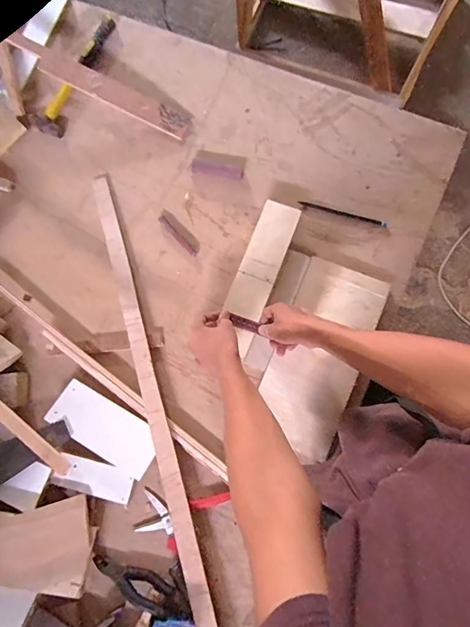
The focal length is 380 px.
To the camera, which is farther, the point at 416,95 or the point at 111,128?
the point at 416,95

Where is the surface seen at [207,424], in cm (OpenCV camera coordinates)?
(-4.8, 19.6, 67.8)

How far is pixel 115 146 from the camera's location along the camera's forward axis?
0.749 m

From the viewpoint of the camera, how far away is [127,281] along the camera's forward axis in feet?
2.291

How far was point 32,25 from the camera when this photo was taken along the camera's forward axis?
2.537ft

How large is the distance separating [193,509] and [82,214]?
1.864 ft

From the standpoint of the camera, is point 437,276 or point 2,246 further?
point 437,276

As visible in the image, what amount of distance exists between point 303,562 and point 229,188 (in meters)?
0.615

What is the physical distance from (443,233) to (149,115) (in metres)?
1.125

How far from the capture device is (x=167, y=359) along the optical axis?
68.6 centimetres

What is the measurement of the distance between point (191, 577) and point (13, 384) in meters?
0.437

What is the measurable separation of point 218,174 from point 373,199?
0.295m

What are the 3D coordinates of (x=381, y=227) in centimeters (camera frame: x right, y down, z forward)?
(26.7, -15.7, 69.6)

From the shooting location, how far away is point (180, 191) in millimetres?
734

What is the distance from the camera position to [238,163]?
73.1 centimetres

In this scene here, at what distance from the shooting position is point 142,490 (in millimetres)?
654

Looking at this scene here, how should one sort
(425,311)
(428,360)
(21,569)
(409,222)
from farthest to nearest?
1. (425,311)
2. (409,222)
3. (21,569)
4. (428,360)

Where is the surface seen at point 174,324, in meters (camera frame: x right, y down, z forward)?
(-0.111, 0.020, 0.698)

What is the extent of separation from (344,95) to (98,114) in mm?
485

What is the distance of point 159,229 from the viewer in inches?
28.45

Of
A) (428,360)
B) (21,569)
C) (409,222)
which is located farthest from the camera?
(409,222)

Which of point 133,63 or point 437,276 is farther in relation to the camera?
point 437,276

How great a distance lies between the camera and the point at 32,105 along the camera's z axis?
0.754 meters
